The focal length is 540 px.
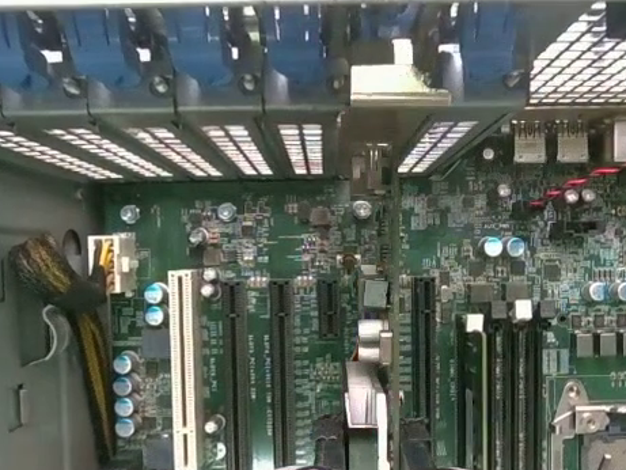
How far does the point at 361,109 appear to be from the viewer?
0.411ft

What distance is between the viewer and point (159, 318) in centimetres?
22.4

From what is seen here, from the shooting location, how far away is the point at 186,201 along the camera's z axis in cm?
23.4

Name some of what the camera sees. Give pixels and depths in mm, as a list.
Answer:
- motherboard [584, 243]: 228 mm
- gpu [367, 400]: 139 mm

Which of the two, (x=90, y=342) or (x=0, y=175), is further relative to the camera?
(x=90, y=342)

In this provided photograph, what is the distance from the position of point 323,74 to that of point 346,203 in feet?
0.369

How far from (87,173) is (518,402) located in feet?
0.651

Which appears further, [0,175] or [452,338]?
[452,338]

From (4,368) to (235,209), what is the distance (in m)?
0.105

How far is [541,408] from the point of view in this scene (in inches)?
8.70

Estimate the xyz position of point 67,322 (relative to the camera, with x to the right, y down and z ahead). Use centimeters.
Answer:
(-8.9, 3.2, 19.5)

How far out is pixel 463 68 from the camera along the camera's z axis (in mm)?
119

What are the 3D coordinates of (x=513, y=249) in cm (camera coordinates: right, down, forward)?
(8.6, 0.6, 22.4)

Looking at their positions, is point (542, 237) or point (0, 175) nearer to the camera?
point (0, 175)

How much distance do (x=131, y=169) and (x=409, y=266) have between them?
0.119m

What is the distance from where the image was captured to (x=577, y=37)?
13.1cm

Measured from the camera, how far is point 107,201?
0.770 feet

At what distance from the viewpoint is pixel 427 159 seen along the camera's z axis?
192mm
